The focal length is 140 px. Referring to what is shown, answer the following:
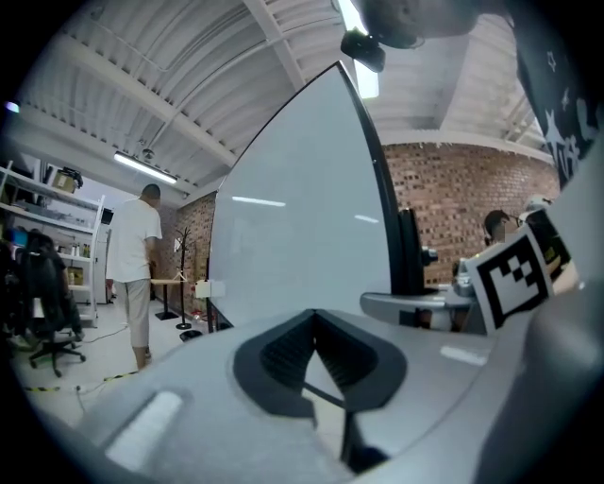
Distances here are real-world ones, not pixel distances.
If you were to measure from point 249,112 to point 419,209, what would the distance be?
6.107ft

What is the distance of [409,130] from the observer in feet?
3.70

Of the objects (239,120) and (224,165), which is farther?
(224,165)

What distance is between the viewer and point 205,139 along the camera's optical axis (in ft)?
4.07

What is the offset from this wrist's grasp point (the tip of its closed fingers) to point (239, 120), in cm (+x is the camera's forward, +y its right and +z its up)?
(107.4, -71.6, 133.9)

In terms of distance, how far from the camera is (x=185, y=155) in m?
1.46

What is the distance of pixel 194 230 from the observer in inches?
73.77

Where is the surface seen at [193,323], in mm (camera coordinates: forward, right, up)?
(1185, -1210, -913)

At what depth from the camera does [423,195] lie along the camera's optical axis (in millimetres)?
1005

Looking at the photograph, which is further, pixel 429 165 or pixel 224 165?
pixel 224 165

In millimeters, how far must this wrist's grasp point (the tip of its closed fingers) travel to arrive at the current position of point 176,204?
3167

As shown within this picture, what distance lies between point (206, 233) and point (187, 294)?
3.263 ft

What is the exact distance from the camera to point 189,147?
53.38 inches

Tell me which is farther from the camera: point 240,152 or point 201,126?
point 240,152

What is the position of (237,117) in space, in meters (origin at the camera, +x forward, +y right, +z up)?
(1.146, -0.716, 1.295)

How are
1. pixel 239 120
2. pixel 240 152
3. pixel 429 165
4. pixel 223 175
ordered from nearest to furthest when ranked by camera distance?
pixel 429 165 → pixel 239 120 → pixel 240 152 → pixel 223 175

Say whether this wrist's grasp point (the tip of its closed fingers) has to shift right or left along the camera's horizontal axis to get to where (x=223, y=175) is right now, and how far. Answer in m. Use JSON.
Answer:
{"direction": "left", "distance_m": 1.259}

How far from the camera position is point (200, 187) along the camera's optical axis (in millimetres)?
2006

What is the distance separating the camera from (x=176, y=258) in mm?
1872

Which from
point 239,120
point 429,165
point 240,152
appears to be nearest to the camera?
point 429,165

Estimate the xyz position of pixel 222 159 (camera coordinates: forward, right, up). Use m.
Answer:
(1.558, -1.078, 1.053)

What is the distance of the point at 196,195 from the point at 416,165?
302.9cm

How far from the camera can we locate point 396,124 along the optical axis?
46.54 inches

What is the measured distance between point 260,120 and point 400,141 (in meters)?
1.49

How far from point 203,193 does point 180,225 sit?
2.515ft

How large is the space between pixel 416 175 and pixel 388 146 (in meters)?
0.41
